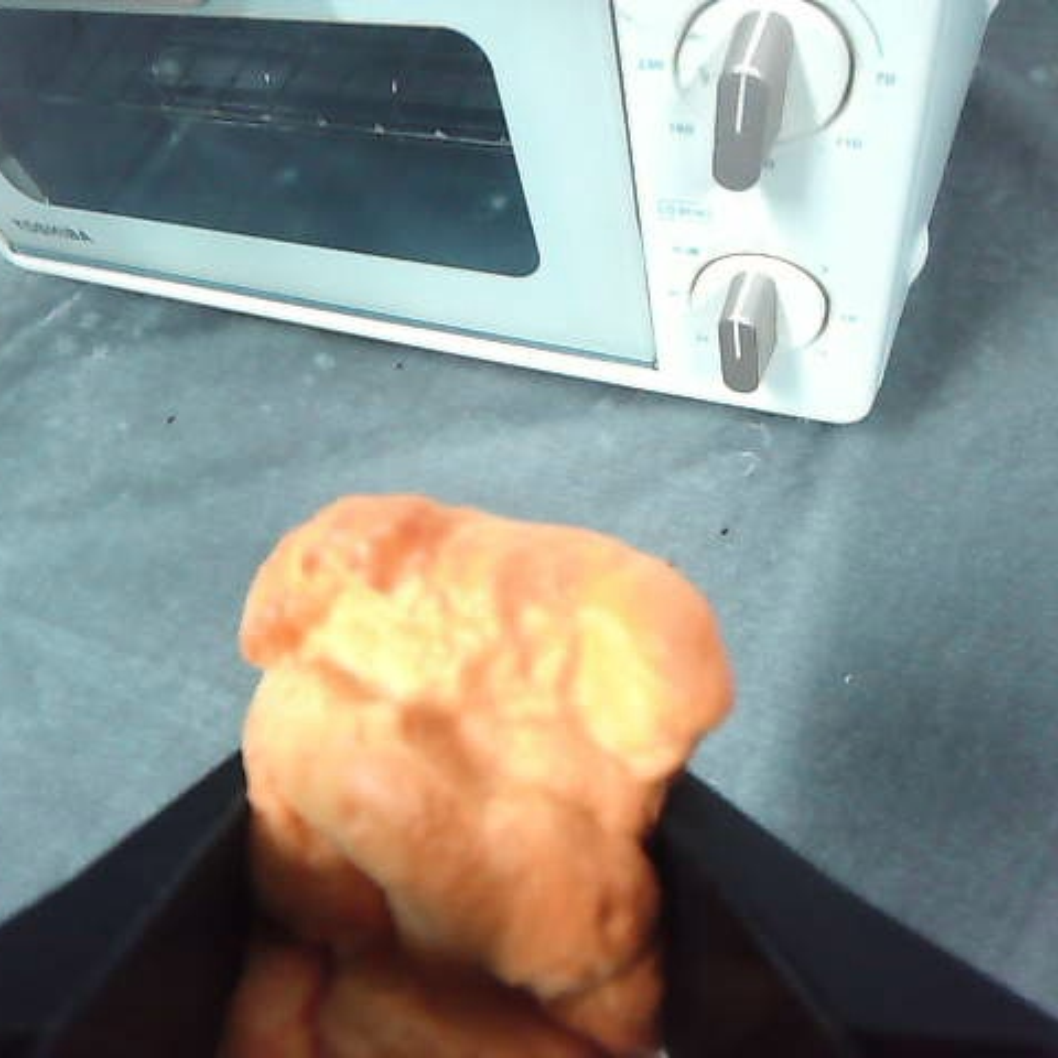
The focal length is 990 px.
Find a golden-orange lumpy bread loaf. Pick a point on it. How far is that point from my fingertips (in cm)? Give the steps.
Where the fingertips would meet: at (450, 764), depth ≈ 12.3 cm
Golden-orange lumpy bread loaf: at (486, 693), depth ≈ 9.3 cm
Forward = object depth - fingertip depth = 9.3 - 12.3 = -3.0 cm
Right of the fingertips ≈ 0.3 cm
Down from the fingertips ≈ -1.4 cm
Distance = √(forward² + right² + down²) = √((-3.0)² + 0.3² + (-1.4)²) = 3.3 cm
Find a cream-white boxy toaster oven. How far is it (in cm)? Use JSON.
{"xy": [673, 197], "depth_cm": 25.0}
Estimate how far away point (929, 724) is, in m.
0.28
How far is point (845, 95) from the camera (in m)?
0.21
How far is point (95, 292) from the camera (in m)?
0.47
